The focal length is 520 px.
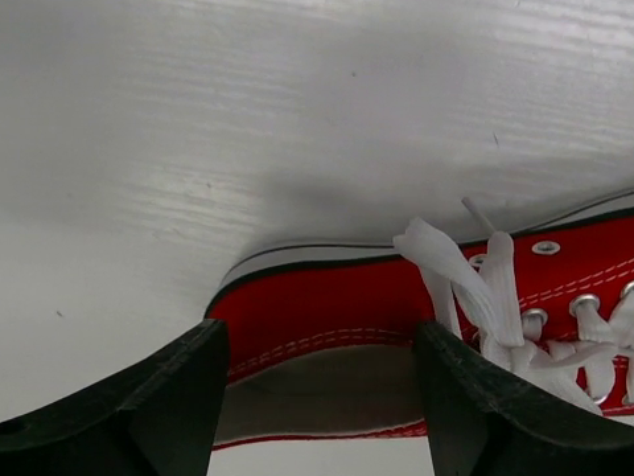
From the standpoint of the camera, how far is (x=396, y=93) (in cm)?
18.2

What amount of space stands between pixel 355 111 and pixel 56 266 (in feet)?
0.442

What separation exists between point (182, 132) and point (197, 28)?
0.035 metres

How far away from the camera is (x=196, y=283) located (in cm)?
21.2

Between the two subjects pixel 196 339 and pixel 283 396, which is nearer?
pixel 196 339

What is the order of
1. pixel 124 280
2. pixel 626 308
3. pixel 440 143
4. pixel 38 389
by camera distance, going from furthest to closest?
pixel 38 389, pixel 124 280, pixel 440 143, pixel 626 308

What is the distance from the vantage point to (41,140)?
0.196m

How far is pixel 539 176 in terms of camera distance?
187mm

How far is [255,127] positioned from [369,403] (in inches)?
4.09

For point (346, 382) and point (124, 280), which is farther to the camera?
point (124, 280)

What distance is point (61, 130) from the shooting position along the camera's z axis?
19.4 cm

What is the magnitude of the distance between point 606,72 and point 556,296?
0.262 ft

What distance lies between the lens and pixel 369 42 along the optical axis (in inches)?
6.97

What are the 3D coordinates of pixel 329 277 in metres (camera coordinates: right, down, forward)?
(0.004, 0.013, 0.166)

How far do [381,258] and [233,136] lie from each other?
7.0 cm

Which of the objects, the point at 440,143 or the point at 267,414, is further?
the point at 440,143

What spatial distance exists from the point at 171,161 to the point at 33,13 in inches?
2.51

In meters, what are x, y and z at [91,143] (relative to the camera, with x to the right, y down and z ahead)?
(-0.082, -0.034, 0.195)

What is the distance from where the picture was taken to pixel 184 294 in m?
0.214

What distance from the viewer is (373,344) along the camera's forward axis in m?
0.160

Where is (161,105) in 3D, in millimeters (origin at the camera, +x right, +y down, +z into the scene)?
(-55, -47, 189)

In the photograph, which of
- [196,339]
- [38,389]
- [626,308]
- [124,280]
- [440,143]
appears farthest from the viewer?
[38,389]

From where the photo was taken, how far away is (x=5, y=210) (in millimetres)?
206
